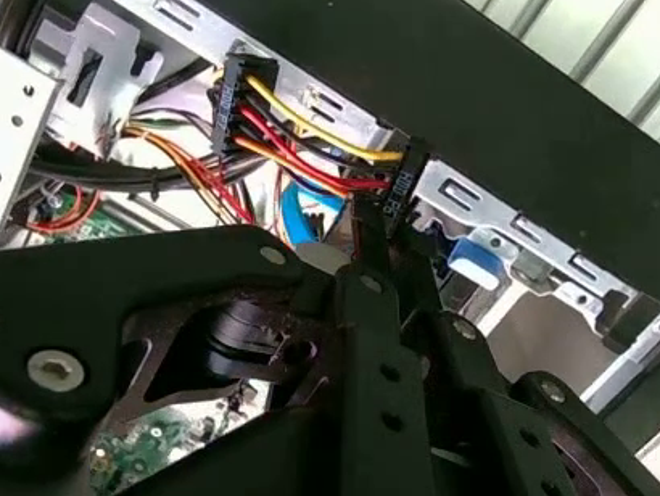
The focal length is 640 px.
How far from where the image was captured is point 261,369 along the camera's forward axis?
0.112 meters

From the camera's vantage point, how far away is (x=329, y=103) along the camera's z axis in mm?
181

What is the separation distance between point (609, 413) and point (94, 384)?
0.188m

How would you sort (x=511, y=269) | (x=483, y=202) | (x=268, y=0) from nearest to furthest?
1. (x=268, y=0)
2. (x=483, y=202)
3. (x=511, y=269)

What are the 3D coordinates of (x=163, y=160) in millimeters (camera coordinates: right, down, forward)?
(-87, -46, 340)

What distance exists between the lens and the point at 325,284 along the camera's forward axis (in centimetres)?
12.4

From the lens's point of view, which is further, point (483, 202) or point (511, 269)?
point (511, 269)

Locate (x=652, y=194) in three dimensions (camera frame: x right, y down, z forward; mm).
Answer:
(92, -15, 179)

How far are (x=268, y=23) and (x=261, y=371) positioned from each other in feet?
0.322

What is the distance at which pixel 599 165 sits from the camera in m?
0.177

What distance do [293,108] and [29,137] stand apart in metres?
0.082

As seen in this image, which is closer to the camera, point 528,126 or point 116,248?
point 116,248

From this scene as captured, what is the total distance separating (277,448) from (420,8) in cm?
12.6

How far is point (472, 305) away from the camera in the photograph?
0.220 m

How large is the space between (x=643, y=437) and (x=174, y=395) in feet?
0.569

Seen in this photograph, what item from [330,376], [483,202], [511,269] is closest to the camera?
[330,376]

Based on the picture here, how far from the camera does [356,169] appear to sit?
0.183m

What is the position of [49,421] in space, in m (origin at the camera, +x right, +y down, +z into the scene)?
(-0.029, 0.018, 0.064)

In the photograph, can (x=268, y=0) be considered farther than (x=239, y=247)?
Yes

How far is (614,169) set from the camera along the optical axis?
177 mm

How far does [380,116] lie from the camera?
0.581 ft

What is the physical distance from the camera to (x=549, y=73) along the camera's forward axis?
169mm

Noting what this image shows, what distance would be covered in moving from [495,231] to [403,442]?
13.5 centimetres
